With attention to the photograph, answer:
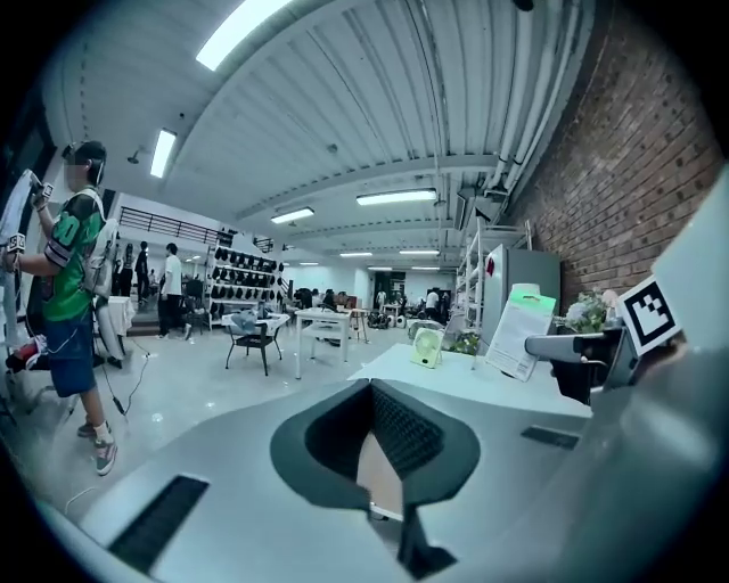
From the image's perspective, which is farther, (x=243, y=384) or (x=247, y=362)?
(x=247, y=362)

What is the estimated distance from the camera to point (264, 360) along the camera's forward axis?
5.788 feet

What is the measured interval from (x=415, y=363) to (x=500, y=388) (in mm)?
356

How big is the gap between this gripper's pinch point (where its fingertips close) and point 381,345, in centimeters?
357.5

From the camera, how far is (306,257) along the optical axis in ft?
15.446

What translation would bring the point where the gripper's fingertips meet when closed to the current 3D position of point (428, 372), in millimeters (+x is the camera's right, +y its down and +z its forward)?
(229, 258, 518)

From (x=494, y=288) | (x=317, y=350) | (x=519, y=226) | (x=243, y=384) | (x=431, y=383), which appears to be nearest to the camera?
(x=431, y=383)

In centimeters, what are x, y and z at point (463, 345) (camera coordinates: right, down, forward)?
(40.1, 21.8, 66.6)

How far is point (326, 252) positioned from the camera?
15.475 ft

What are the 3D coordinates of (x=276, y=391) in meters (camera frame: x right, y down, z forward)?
(-0.935, 0.981, 1.490)

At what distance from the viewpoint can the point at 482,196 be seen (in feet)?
6.595

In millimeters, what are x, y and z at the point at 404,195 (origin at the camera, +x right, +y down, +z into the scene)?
(517, -1420, 2241)

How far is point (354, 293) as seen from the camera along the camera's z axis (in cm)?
458.7

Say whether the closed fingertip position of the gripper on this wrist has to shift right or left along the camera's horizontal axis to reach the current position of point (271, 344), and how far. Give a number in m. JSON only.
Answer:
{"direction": "left", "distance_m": 1.760}

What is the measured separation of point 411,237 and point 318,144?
323.8 cm

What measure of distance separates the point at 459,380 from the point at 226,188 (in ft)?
14.609

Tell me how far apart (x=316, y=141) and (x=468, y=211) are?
2603 mm

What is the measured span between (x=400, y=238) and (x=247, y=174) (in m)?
3.726

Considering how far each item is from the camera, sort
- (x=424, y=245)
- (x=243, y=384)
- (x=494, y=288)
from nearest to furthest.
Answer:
(x=494, y=288)
(x=243, y=384)
(x=424, y=245)

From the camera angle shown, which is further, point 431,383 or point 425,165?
point 425,165

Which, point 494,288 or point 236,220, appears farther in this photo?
point 236,220

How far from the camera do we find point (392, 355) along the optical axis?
809 mm

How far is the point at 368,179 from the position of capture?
2.219 m

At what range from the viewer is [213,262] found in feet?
9.805

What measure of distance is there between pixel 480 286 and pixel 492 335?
0.612m

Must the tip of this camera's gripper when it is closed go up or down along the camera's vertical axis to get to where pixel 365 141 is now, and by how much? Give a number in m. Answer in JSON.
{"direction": "up", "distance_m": 1.934}

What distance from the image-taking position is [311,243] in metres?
4.691
